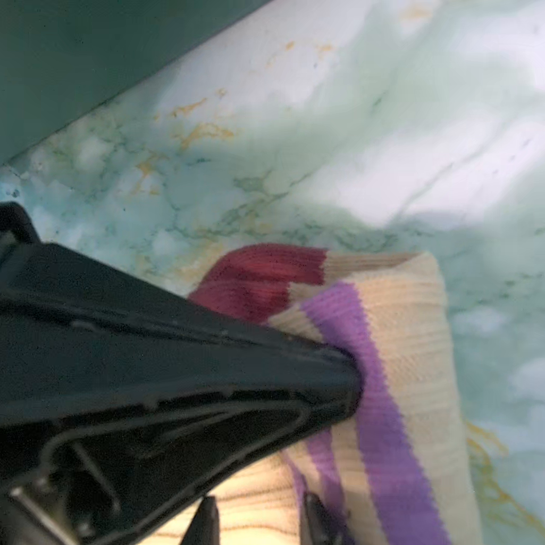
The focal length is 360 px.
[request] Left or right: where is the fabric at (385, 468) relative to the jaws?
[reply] right
